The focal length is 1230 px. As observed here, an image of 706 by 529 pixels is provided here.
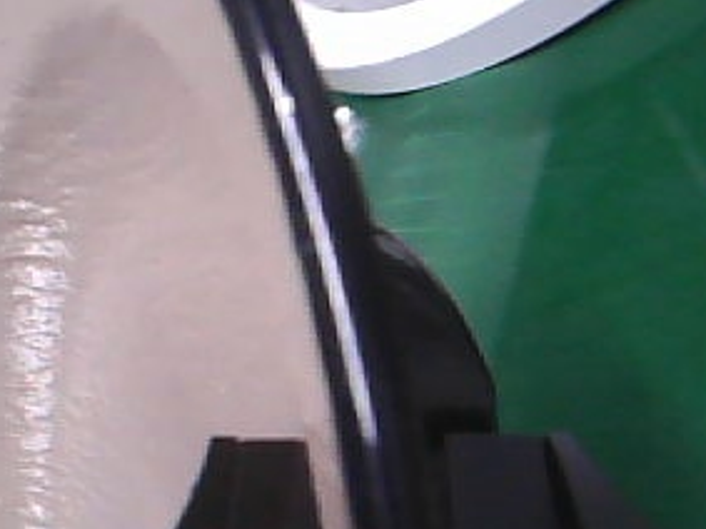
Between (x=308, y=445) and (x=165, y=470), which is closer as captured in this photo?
(x=308, y=445)

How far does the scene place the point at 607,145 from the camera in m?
0.571

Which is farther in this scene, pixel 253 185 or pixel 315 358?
pixel 253 185

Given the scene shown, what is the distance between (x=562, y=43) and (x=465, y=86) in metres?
0.065

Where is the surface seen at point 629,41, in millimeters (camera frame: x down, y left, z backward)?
(-110, -136, -599)

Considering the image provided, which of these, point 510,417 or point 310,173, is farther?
point 510,417

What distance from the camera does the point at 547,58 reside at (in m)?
0.643

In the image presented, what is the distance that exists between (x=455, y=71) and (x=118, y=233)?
1.696 feet

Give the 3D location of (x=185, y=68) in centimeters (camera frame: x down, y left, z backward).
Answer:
(-2.5, 2.1, -15.8)

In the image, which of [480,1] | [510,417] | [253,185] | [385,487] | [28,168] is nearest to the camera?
[385,487]

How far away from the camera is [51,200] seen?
0.209 m

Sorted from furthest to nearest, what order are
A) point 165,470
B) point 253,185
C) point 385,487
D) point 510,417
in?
point 510,417 → point 165,470 → point 253,185 → point 385,487

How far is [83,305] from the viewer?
20.9 cm

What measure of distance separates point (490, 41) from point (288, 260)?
0.570 metres

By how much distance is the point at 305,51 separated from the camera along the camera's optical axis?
10.6 centimetres

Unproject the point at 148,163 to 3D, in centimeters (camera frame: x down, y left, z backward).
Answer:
(-1.5, 3.0, -18.1)

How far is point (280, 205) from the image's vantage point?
112 mm

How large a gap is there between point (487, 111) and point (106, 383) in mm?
476

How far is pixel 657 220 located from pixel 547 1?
168 millimetres

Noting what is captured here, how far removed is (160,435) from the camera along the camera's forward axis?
7.27 inches

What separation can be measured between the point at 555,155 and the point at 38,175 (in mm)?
415

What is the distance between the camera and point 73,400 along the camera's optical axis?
21.1cm

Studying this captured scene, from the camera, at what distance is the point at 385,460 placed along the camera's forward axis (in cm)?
10.4
